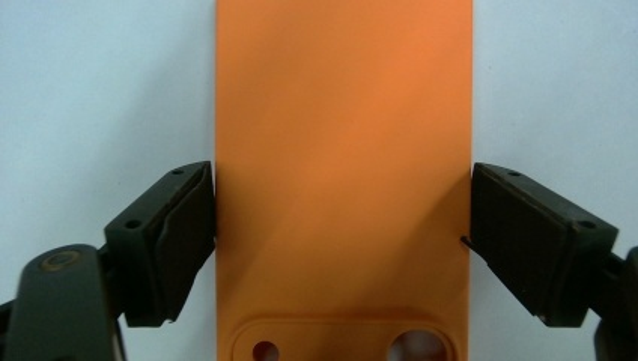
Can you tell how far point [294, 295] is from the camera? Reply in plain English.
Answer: 8.9 cm or so.
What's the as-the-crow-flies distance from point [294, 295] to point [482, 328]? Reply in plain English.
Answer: About 6.6 cm apart.
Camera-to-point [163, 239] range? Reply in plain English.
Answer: 6.7 cm from the camera.
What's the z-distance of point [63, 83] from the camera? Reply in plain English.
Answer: Depth: 10.7 cm.
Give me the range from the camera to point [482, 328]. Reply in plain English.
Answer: It's roughly 10.7 cm from the lens.
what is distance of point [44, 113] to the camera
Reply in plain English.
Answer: It's about 10.7 cm away.
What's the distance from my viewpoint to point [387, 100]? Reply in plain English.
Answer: The camera is 8.8 cm from point [387, 100].
